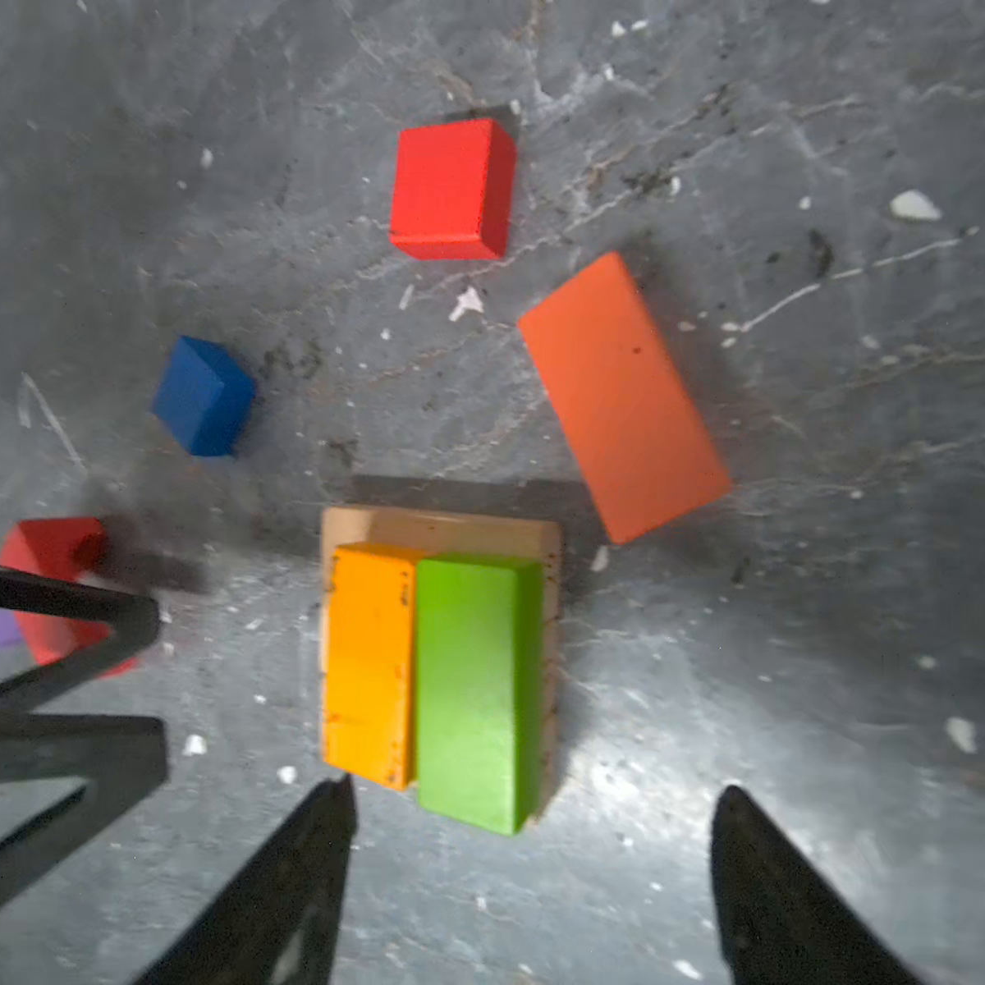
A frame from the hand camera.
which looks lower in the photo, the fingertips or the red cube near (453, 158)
the fingertips
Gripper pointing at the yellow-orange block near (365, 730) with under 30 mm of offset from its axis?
no
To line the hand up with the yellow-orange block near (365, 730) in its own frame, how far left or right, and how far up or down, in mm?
43 to the left, then 34 down
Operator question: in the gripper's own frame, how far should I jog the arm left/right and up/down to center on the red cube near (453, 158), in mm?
18 to the left, then 96 up
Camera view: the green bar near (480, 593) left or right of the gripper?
left
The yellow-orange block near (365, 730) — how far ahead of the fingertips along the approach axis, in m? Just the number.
0.046
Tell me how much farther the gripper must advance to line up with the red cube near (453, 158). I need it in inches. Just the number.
4.2
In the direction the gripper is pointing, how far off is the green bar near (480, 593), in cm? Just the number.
4.7
